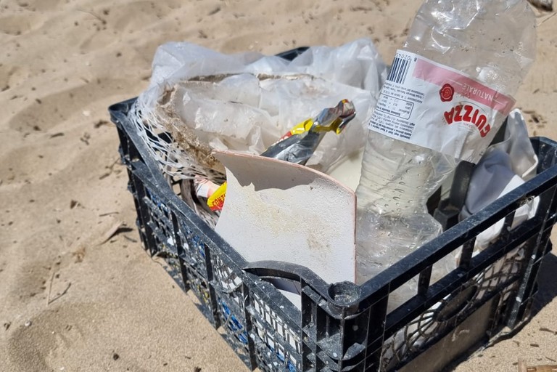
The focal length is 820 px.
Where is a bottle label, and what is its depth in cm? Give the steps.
Location: (439, 108)
Edge pixels: (381, 89), (500, 126)
Apparent size = sqrt((500 - 381)**2 + (126 - 89)**2) = 125 px
Real size ~ 8.8 cm
Distance = focal length * real size / apparent size = 820 * 8.8 / 125 = 57.7 cm
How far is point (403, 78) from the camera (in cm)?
57.5
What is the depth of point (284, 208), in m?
0.559
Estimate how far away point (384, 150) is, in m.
0.642
